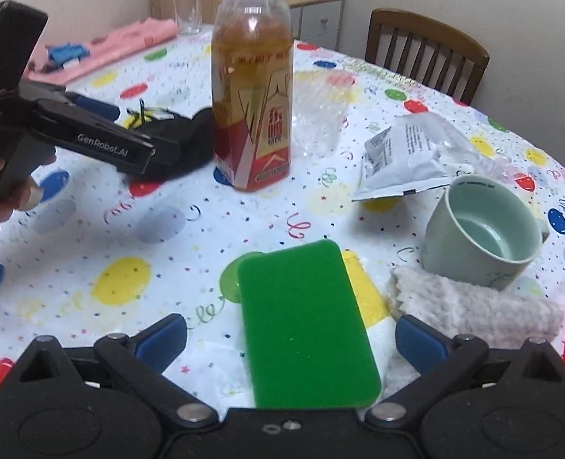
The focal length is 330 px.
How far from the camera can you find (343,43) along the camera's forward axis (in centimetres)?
115.7

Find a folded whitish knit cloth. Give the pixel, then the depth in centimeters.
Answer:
(472, 315), 16.9 centimeters

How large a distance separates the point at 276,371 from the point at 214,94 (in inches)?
8.49

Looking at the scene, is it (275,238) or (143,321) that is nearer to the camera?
(143,321)

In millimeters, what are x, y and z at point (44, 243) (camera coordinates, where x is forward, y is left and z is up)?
(257, 230, -11)

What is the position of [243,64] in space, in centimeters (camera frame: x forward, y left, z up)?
(21.8, 2.9, 12.0)

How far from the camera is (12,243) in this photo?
0.834 ft

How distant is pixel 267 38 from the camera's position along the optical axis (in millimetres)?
209

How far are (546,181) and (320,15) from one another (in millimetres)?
919

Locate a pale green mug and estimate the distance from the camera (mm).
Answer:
[482,235], 252 mm

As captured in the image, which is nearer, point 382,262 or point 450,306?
point 450,306

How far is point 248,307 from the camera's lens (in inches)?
7.67

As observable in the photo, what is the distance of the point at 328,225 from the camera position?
0.287 m

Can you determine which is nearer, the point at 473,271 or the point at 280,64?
the point at 473,271

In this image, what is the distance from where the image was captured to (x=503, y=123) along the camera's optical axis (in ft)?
3.174

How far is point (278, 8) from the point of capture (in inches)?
8.00

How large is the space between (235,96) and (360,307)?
0.182 m

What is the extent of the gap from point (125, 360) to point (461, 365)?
0.284 ft

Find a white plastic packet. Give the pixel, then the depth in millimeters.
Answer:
(410, 155), 241 millimeters

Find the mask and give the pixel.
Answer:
(185,139)

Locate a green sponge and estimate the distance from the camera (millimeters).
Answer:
(305,328), 182 millimeters

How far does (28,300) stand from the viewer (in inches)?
8.56
